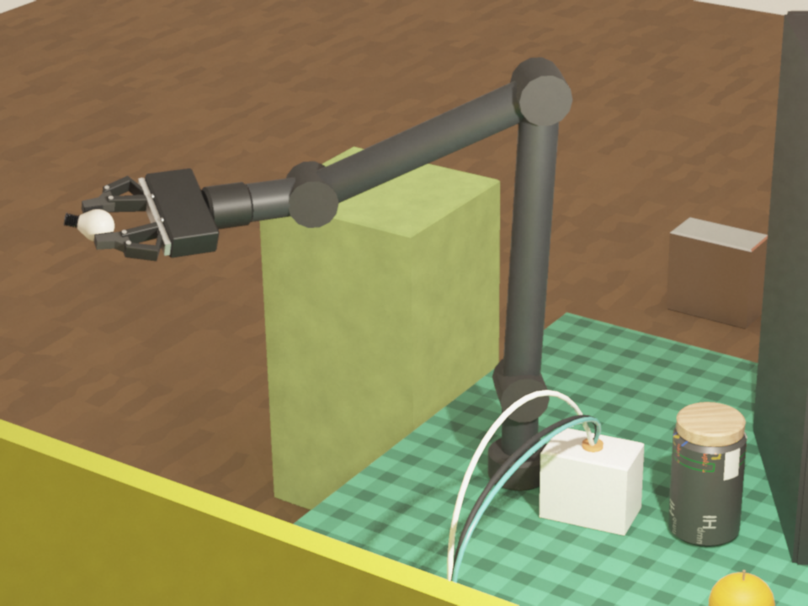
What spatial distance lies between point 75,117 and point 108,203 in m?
4.038

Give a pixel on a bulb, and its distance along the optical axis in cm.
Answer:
[90,222], 183.1 cm

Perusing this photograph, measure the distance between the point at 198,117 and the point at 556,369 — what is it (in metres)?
3.692

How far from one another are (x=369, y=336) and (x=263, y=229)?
0.285m

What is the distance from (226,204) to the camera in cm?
187.4

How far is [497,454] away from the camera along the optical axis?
2.001 m

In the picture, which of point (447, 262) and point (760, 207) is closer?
point (447, 262)

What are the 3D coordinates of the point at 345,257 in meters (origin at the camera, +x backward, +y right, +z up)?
(-3.434, -0.107, 0.084)

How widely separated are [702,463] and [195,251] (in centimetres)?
54.3

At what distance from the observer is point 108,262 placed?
483.2 cm

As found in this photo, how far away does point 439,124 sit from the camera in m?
1.858

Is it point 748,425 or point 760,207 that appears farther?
point 760,207

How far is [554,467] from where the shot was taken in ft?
6.292

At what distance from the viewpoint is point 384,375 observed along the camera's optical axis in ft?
11.454

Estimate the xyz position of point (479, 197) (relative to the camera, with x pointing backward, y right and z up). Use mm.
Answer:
(-3507, 141, 197)

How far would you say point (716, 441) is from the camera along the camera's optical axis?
1.842m

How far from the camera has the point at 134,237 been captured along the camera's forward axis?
1842 millimetres

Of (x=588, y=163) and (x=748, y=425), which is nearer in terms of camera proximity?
(x=748, y=425)
